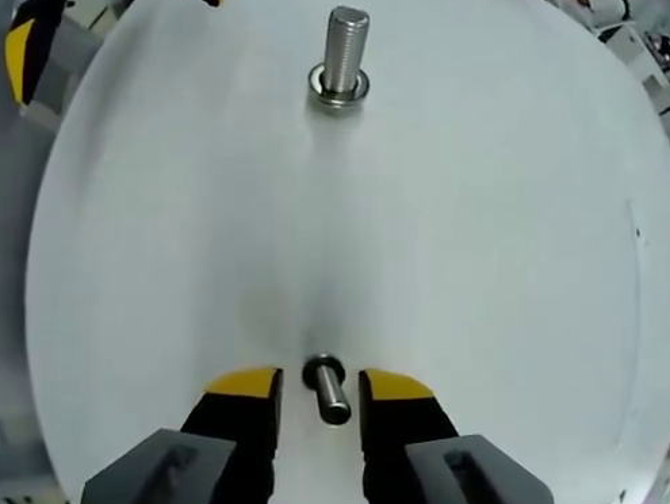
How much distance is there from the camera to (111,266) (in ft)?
0.432

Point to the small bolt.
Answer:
[326,392]

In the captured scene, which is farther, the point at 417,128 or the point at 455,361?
the point at 417,128

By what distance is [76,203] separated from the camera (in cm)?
13.4

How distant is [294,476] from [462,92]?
0.906 ft

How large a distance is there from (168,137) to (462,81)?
0.709 ft

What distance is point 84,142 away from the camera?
0.141 metres

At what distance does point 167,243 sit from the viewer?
0.138m

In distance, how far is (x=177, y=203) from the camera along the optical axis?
0.466 ft

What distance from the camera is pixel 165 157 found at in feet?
0.478

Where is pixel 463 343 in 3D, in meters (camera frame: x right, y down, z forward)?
(0.074, 0.052, 0.146)

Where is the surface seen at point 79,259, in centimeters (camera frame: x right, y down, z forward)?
(-16.2, 0.6, 12.9)

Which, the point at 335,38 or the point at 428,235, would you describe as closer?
the point at 335,38

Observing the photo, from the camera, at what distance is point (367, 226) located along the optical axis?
0.495ft

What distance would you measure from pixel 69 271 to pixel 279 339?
0.147 m

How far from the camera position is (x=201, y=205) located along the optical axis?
143mm

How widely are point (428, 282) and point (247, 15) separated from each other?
0.249 metres

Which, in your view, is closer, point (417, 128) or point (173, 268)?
point (173, 268)
